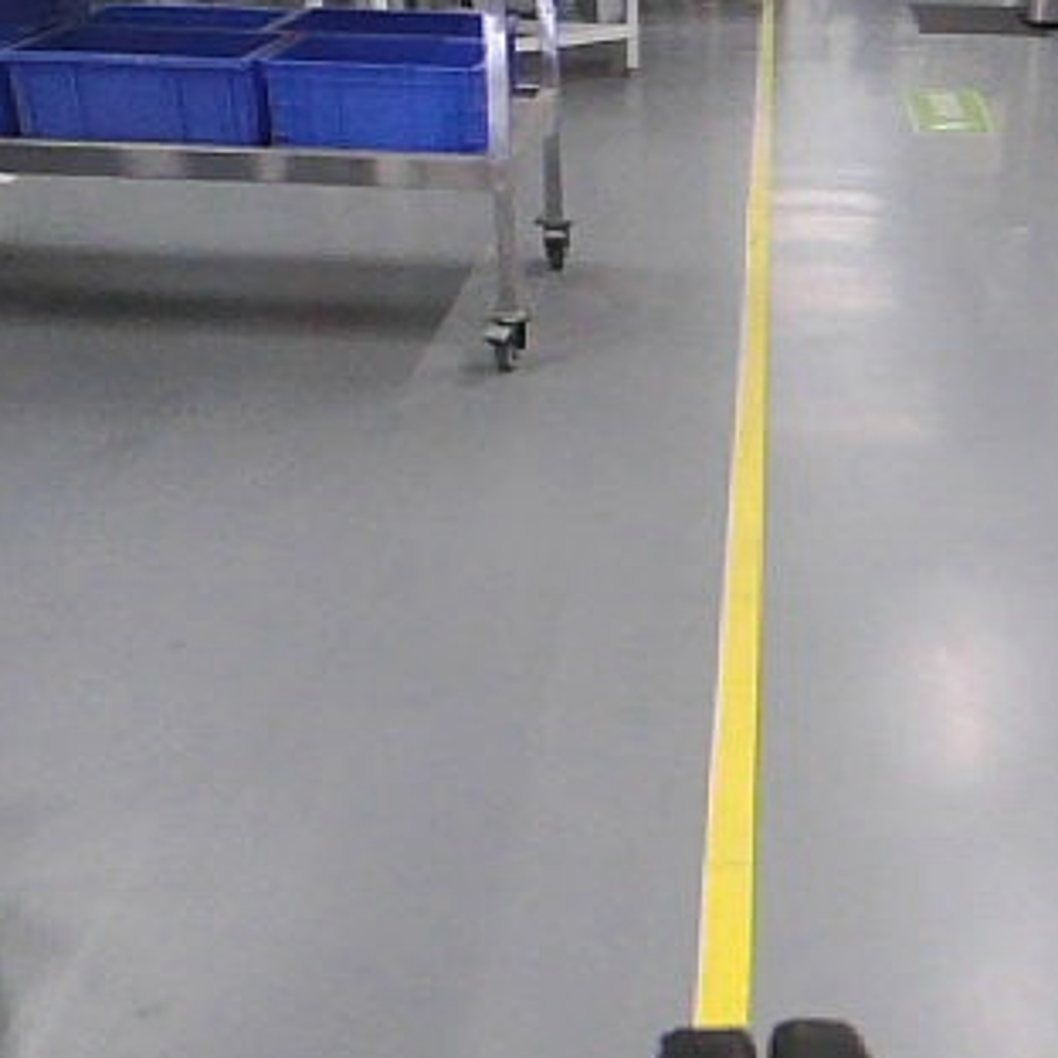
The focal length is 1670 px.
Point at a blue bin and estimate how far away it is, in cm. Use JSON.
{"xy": [103, 79], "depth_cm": 310.7}
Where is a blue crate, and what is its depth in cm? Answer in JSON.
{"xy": [344, 89], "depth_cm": 311.9}
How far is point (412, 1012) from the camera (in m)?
1.648
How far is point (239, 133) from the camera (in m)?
3.149
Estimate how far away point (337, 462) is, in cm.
284.4
